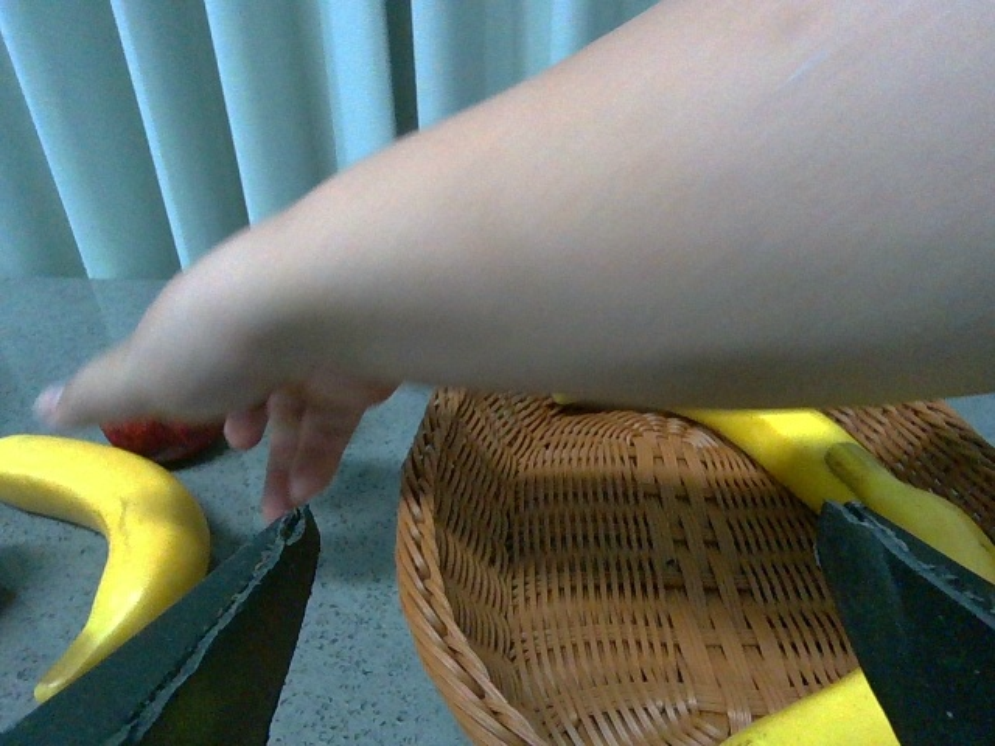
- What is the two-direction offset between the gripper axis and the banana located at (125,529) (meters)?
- Left 0.174 meters; down 0.124 meters.
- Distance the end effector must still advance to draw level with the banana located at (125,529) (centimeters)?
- 12.6 centimeters.
